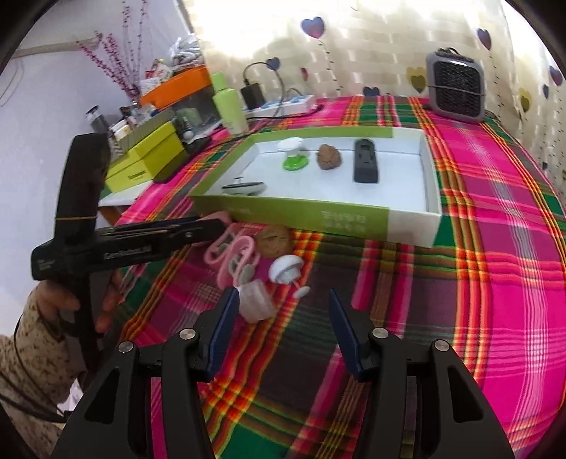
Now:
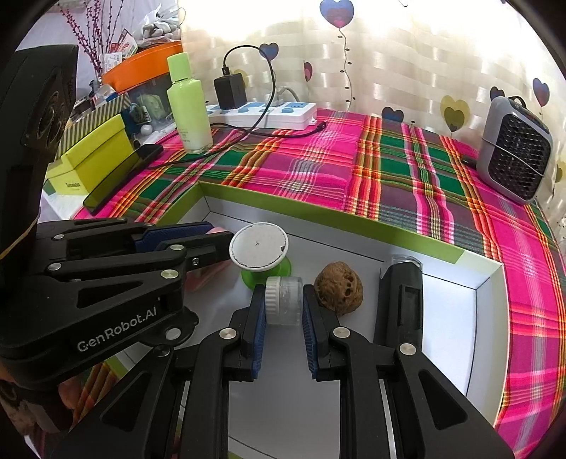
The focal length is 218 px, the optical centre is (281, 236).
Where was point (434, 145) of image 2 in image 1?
[401, 103]
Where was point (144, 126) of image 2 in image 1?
[186, 133]
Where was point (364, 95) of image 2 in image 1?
[347, 83]
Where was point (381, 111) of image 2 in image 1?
[361, 90]
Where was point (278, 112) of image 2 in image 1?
[289, 104]
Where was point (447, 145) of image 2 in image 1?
[413, 101]
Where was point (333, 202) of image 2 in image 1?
hidden
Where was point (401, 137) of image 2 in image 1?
[376, 103]
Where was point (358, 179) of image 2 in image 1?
[343, 126]
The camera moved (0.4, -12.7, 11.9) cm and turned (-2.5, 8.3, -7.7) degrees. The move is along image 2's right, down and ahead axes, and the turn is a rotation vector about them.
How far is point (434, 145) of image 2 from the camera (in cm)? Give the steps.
Match in image 1: (401, 103)
Lens distortion: too large to triangulate
Depth by eye: about 25.8 cm
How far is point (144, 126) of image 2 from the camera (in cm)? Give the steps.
Match in image 1: (186, 133)
Lens distortion: too large to triangulate
Depth by eye: about 41.0 cm
